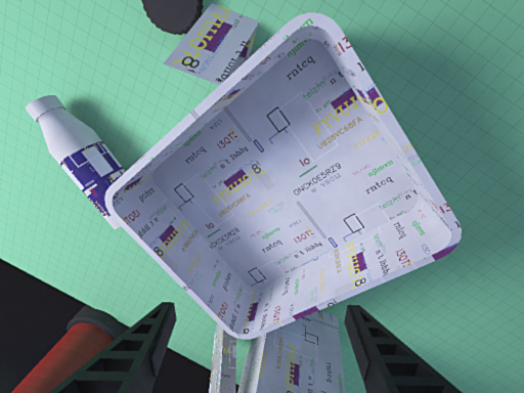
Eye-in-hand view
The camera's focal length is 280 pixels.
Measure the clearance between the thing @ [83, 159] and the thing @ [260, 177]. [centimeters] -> 0.9
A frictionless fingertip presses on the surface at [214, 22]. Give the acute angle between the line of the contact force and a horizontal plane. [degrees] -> 37
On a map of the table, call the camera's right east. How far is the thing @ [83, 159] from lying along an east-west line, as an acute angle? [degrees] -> 59
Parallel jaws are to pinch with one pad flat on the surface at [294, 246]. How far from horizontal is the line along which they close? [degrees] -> 90
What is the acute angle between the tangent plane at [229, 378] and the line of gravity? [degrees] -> 0
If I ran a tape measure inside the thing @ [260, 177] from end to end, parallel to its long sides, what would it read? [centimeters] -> 22.3
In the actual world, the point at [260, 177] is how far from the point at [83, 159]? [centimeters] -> 17.7
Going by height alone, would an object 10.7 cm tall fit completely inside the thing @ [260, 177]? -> No.
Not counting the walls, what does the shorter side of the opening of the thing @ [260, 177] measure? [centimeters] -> 19.1
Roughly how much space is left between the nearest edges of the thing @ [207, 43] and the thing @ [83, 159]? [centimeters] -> 13.0
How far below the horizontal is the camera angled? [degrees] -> 64
